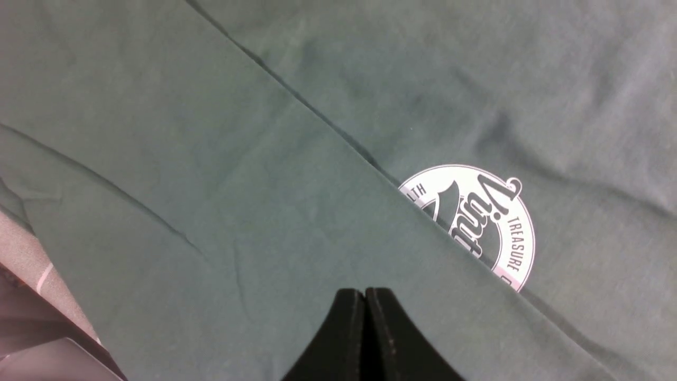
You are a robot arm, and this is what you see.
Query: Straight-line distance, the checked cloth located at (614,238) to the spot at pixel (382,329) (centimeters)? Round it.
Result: not in the image
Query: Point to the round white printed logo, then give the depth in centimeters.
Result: (475,221), 26 cm
